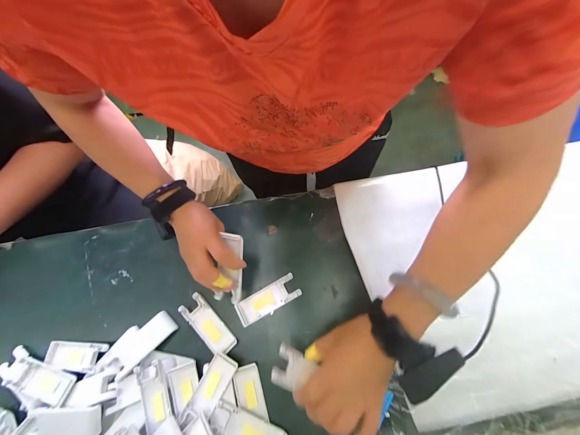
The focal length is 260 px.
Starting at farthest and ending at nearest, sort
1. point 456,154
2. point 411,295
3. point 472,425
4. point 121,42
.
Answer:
point 456,154
point 472,425
point 411,295
point 121,42

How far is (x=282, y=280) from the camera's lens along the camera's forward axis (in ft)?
1.400

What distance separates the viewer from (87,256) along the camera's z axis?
462 millimetres

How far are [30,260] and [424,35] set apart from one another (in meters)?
0.672

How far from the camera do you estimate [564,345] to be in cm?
37.8

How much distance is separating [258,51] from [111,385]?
47.5 centimetres

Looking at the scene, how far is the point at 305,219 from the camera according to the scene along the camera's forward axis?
1.535 feet

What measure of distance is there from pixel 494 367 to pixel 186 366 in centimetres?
44.6

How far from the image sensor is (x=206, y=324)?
1.364 ft

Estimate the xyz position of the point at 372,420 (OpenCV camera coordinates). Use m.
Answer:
(0.088, 0.217, 0.273)

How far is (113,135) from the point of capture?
346 mm

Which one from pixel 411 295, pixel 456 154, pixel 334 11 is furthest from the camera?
pixel 456 154

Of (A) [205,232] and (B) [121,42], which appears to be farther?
(A) [205,232]

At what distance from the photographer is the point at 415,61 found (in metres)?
0.187

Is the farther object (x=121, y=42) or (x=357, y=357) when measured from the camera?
(x=357, y=357)

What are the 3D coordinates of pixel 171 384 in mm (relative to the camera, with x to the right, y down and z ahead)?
(-173, 244, 374)

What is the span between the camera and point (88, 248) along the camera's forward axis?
46.2 centimetres

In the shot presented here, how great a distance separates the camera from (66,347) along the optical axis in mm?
411

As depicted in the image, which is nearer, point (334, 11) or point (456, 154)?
point (334, 11)

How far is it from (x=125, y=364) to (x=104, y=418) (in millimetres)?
71

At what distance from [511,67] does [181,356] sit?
1.648 ft

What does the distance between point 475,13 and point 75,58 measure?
26.9cm

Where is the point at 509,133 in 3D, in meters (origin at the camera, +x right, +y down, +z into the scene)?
(0.184, -0.071, 0.215)
